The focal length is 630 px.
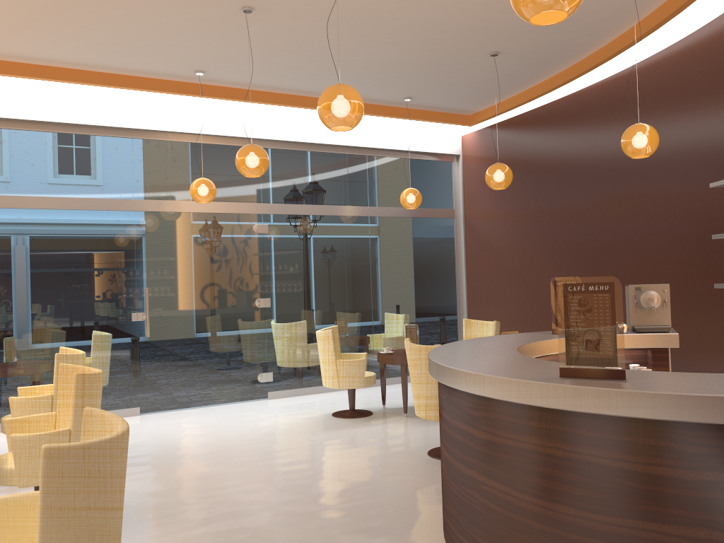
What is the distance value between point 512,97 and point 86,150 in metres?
5.53

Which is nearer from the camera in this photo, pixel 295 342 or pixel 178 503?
pixel 178 503

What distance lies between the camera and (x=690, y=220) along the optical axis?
608 centimetres

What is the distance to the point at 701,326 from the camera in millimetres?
5972

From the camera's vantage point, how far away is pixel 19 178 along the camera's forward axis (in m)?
7.13

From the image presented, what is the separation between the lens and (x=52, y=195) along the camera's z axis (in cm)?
728

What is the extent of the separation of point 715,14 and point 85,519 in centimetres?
640

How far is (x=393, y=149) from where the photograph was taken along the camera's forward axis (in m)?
9.37

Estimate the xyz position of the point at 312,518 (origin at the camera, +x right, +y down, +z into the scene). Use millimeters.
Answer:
(-324, 1608, 4081)

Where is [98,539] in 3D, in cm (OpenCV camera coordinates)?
(-95, 97, 226)

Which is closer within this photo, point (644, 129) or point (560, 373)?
point (560, 373)

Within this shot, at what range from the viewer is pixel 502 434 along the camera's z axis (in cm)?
275

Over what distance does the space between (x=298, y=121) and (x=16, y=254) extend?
389 cm

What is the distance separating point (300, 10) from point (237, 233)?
3391 millimetres

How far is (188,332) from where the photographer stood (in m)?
7.95

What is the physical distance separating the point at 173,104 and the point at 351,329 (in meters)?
3.85

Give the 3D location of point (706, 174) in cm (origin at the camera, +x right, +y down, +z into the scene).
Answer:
(321, -90, 584)

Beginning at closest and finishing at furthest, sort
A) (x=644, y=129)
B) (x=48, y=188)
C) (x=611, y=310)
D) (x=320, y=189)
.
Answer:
(x=611, y=310) → (x=644, y=129) → (x=48, y=188) → (x=320, y=189)

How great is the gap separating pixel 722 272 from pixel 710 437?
4085 mm

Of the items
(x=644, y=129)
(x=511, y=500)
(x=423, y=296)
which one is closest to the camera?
(x=511, y=500)

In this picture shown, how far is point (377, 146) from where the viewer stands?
363 inches

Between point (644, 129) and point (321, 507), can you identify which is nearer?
point (321, 507)

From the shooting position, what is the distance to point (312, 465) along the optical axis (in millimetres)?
5277
